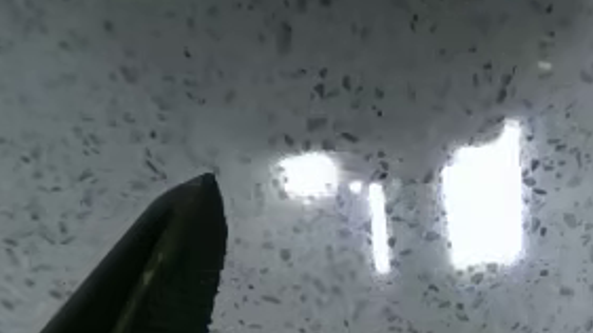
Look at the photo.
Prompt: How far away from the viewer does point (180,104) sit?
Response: Approximately 17.9 cm.

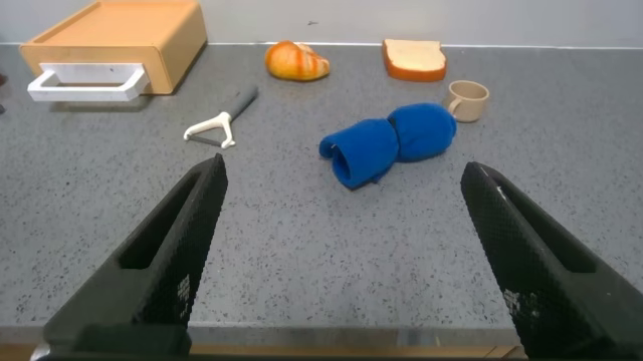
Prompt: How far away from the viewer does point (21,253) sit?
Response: Approximately 30.0 cm.

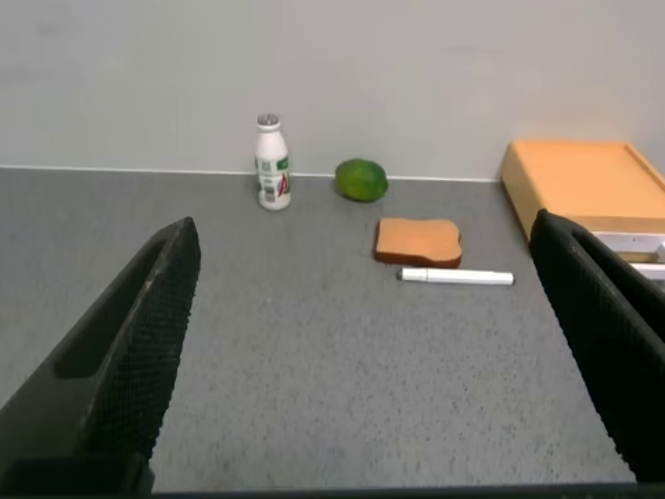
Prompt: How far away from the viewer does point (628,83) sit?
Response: Approximately 66.6 cm.

